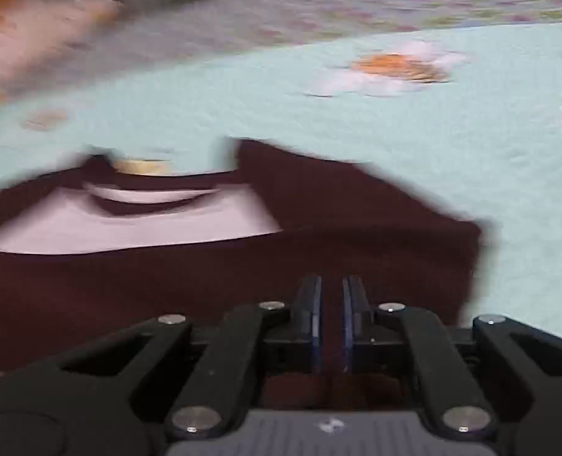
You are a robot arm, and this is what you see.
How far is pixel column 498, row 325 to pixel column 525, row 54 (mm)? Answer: About 443mm.
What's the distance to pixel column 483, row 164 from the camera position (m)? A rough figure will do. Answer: About 0.28m.
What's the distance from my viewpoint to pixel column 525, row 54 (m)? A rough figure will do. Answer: About 0.41m.
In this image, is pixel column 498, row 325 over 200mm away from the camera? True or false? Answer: False.
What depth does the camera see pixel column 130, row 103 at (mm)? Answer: About 608mm.
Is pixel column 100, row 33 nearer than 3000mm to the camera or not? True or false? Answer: True.
